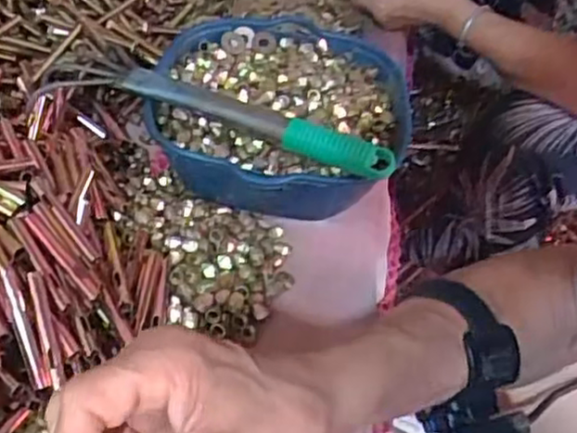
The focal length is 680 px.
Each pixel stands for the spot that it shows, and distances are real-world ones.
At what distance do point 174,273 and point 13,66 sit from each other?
1.047 ft

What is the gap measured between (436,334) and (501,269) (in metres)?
0.08

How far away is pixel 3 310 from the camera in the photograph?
0.46 m

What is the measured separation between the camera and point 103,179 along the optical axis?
569 mm

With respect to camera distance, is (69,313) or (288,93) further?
(288,93)

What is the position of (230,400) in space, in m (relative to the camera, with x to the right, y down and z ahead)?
(-0.025, 0.077, 0.286)

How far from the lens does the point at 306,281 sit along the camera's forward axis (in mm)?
565

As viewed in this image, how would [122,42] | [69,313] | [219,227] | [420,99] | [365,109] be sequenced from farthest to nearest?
1. [420,99]
2. [122,42]
3. [365,109]
4. [219,227]
5. [69,313]

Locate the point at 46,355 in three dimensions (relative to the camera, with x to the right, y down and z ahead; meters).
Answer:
(-0.166, 0.096, 0.452)

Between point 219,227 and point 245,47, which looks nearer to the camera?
point 219,227

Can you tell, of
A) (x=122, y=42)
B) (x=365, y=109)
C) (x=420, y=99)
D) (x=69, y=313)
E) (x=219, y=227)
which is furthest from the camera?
(x=420, y=99)

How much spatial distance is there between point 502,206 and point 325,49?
26.2 cm

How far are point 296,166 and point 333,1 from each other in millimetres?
402

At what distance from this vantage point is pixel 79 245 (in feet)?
1.64

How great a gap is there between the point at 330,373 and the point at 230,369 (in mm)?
50

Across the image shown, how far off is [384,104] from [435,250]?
0.886 ft

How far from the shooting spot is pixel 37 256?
18.73 inches

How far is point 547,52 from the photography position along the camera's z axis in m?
0.74

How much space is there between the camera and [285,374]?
0.30m

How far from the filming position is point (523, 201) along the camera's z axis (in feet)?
2.53

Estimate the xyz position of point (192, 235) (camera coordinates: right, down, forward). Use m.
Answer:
(-0.080, 0.015, 0.557)

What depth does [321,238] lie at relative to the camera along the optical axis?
601 millimetres

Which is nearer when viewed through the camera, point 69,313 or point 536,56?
point 69,313
